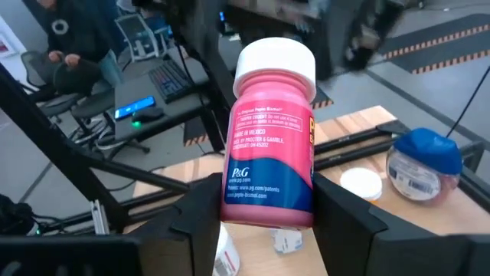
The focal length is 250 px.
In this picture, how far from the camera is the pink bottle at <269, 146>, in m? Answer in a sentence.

The camera is separated from the pink bottle at <269, 146> by 0.09 metres.

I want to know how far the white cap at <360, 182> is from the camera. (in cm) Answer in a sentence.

The white cap at <360, 182> has a depth from the camera of 29 centimetres.

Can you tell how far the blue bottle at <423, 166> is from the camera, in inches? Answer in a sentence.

The range from the camera to the blue bottle at <423, 166> is 11 inches.

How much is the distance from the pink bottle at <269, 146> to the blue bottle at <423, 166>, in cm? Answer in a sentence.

The actual distance between the pink bottle at <269, 146> and the blue bottle at <423, 166> is close to 28 centimetres.

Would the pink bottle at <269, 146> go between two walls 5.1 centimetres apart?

yes

